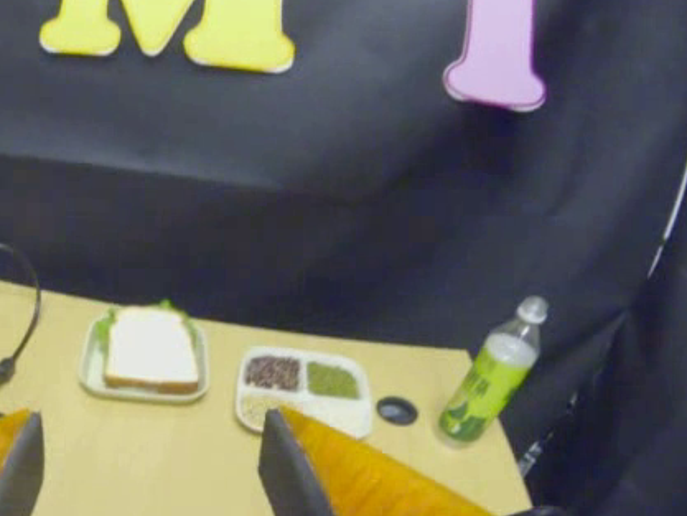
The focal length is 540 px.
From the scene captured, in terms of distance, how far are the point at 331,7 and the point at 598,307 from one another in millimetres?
766

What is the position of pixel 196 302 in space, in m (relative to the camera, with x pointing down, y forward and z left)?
(0.083, 0.827, 0.232)

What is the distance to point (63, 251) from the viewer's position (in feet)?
2.424

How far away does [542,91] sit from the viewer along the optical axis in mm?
757

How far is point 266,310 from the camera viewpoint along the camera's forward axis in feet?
2.812

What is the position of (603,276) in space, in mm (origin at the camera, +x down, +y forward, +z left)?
(48, 920, -504)

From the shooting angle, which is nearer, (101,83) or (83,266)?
(101,83)

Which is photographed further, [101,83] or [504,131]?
[504,131]

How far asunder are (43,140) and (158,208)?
208 millimetres

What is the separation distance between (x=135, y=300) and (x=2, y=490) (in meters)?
0.764

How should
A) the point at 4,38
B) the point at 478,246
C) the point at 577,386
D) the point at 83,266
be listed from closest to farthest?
1. the point at 4,38
2. the point at 83,266
3. the point at 478,246
4. the point at 577,386

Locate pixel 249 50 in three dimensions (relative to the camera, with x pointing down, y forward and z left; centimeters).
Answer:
(-32.3, 67.4, 11.4)

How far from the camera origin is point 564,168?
0.824 metres

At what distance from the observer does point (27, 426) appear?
120 mm

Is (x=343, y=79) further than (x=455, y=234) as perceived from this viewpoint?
No

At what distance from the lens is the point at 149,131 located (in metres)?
0.690

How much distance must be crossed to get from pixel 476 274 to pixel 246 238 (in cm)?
39.7

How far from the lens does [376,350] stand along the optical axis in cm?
75.7

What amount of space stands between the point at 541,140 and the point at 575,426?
0.675 meters

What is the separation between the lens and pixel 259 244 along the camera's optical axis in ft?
2.626

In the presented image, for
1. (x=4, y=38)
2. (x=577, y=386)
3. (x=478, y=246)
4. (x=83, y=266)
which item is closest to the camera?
(x=4, y=38)

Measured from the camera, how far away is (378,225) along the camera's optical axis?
32.37 inches

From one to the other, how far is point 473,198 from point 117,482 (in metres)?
0.664
